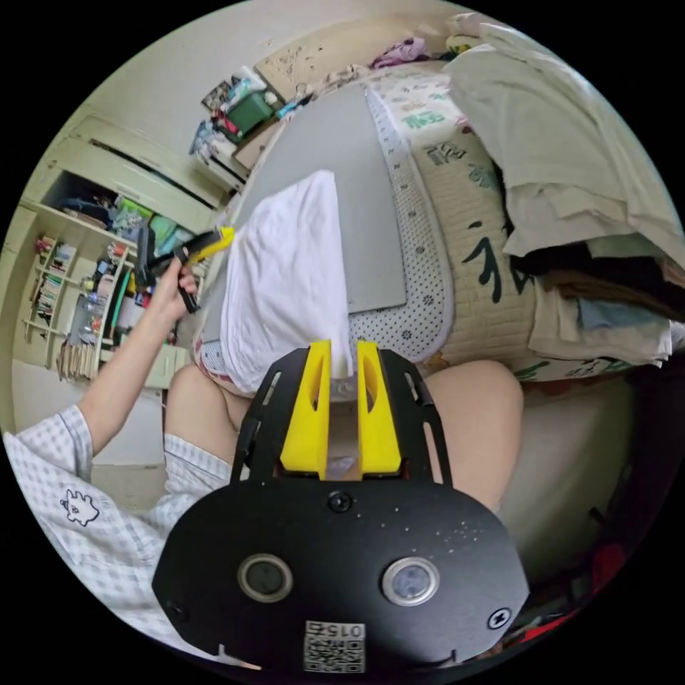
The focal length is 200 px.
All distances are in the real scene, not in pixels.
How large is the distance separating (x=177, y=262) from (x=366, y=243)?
356 millimetres

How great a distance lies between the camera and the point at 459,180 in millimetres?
212

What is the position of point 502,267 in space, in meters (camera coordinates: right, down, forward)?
(0.182, -0.087, 0.172)

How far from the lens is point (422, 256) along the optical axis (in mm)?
206

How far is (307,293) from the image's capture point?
25.2cm

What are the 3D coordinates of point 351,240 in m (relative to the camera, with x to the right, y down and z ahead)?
(0.014, -0.144, 0.255)

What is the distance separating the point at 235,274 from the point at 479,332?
44.8 centimetres

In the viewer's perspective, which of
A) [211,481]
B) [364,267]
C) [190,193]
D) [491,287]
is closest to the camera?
[491,287]

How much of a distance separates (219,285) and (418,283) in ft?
1.50

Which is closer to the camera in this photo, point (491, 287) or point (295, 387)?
point (295, 387)

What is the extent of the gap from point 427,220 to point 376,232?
69 millimetres

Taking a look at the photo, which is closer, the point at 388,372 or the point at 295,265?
the point at 388,372

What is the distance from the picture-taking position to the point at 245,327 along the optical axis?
331 millimetres

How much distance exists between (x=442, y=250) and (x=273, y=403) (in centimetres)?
22.6

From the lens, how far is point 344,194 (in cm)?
28.3

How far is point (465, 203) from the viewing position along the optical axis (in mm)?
205

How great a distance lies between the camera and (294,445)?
6.3cm

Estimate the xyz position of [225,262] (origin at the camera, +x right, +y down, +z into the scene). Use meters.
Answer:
(-0.308, -0.218, 0.457)

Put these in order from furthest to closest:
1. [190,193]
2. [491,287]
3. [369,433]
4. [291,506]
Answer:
[190,193] → [491,287] → [369,433] → [291,506]

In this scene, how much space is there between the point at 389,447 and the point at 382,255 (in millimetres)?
223

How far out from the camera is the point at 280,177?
446mm

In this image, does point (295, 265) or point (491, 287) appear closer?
point (491, 287)

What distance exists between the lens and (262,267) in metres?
0.32
